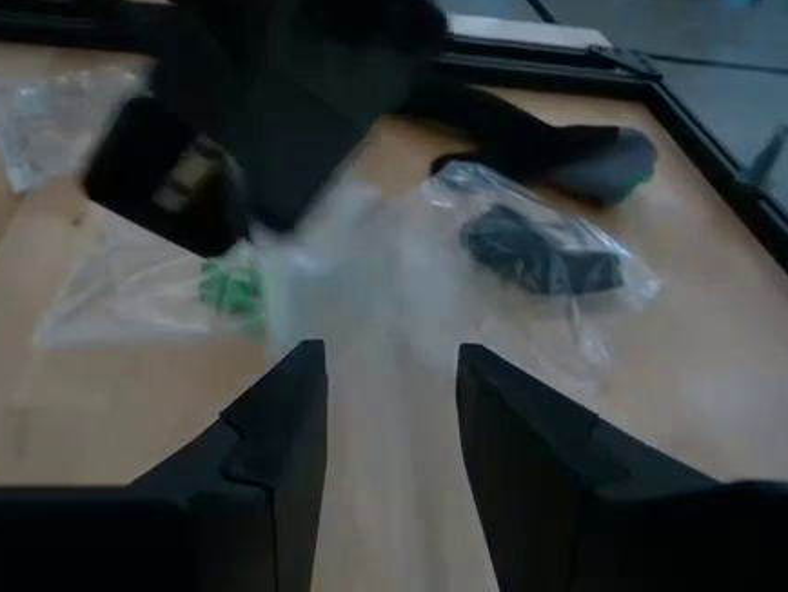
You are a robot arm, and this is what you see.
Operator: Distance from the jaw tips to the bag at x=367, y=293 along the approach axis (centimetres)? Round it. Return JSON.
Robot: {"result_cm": 22}
